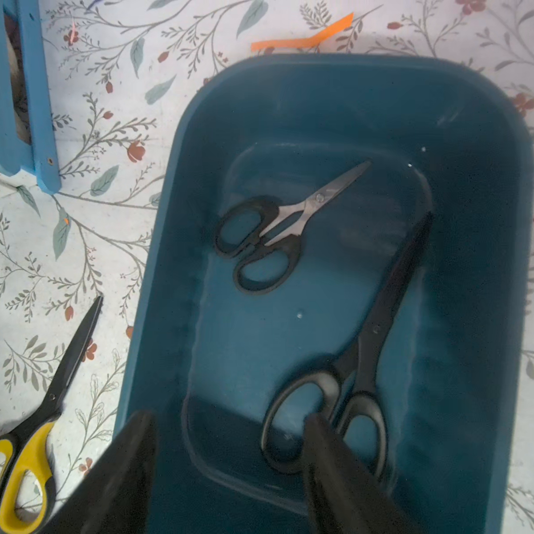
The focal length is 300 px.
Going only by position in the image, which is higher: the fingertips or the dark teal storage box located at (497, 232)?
The dark teal storage box located at (497, 232).
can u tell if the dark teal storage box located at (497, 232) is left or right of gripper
Right.
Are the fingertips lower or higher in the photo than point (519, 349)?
Lower.
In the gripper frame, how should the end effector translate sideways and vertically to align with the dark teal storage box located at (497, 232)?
12.8 cm right; 3.6 cm up.
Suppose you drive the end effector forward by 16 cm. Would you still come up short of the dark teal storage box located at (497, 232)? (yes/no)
No.
